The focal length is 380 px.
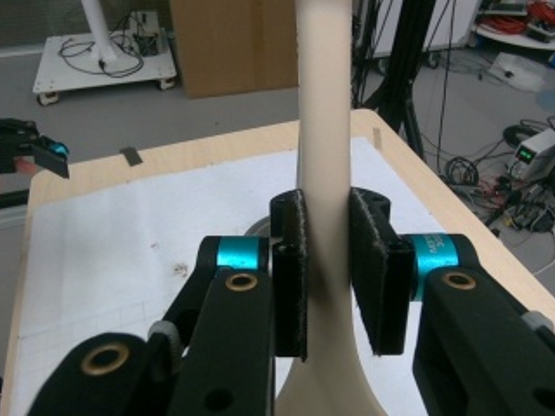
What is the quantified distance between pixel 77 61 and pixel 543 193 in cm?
229.4

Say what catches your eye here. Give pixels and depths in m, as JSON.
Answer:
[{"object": "handle", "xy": [325, 130], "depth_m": 0.098}]

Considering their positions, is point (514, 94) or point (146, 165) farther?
point (514, 94)

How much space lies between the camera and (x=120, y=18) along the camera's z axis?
7.301 ft

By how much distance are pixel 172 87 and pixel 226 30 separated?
1.445ft

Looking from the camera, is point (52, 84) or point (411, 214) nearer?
point (411, 214)

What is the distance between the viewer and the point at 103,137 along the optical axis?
1700mm

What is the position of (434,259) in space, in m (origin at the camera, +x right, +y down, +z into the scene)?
(0.032, 0.011, 0.077)

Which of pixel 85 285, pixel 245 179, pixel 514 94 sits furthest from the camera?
pixel 514 94

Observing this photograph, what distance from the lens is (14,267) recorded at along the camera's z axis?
1195 mm

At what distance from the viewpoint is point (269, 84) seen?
6.733 ft

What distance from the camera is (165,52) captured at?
2.095 m

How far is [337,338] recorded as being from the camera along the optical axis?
0.111 metres

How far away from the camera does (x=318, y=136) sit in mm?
98

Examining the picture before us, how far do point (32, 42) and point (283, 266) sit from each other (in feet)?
9.123

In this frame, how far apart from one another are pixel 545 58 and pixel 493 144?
1.194m

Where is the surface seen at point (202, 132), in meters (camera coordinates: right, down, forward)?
(-0.347, -0.349, 1.754)

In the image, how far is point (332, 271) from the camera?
0.106 meters
